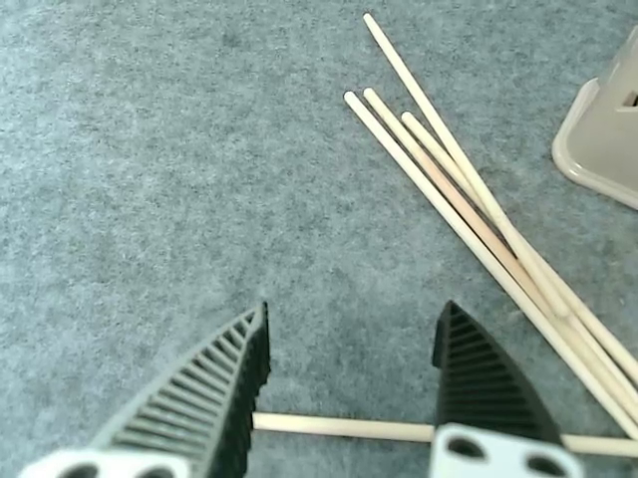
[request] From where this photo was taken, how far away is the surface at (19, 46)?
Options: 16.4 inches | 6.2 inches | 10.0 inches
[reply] 10.0 inches
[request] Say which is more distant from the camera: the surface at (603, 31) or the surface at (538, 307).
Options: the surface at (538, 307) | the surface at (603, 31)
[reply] the surface at (603, 31)
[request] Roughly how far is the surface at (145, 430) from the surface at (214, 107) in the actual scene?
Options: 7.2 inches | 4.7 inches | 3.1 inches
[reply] 7.2 inches
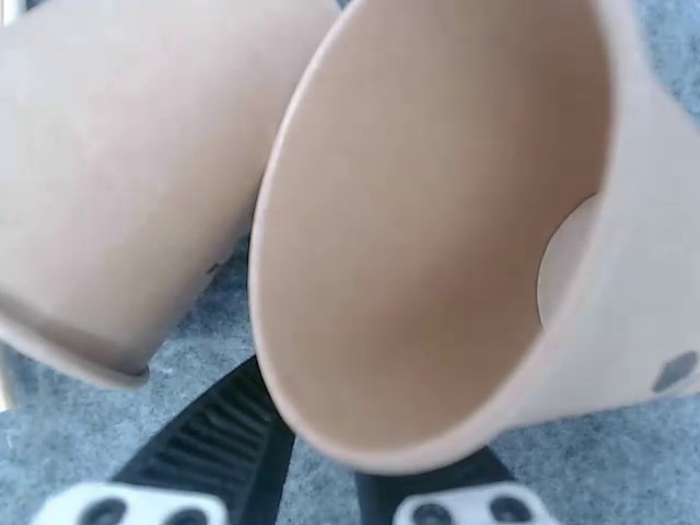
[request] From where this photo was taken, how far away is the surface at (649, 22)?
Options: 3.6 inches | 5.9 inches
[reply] 5.9 inches
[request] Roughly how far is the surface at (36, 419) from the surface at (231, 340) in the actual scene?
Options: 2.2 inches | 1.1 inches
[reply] 2.2 inches
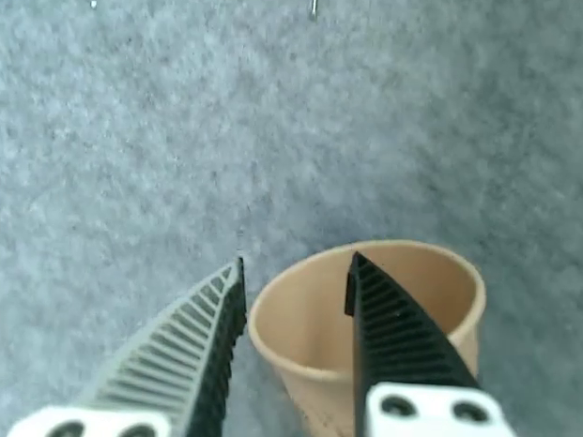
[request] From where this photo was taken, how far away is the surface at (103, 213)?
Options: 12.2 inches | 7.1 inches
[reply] 7.1 inches
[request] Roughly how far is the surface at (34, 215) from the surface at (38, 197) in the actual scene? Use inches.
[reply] 0.3 inches
